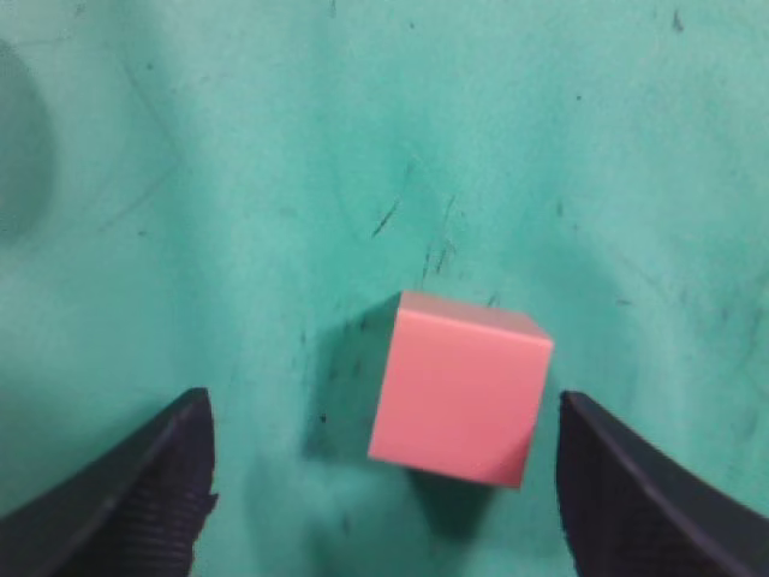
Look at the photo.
Edge to edge, the cube spans 3.2 centimetres.
In this image, the depth of the cube is roughly 12.2 centimetres.
